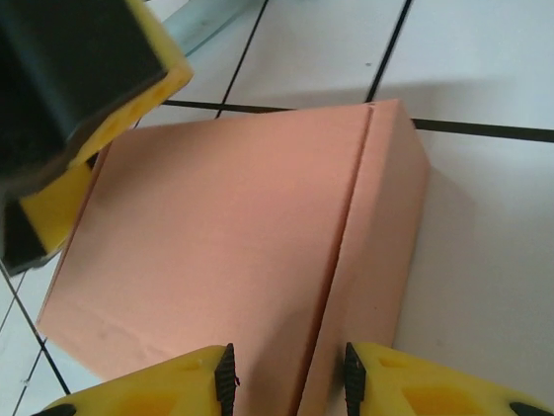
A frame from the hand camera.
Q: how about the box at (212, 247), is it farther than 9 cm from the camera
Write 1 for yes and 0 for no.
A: 1
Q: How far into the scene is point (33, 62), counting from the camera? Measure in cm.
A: Looks like 9.1 cm.
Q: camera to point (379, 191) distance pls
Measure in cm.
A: The camera is 9.9 cm from point (379, 191).
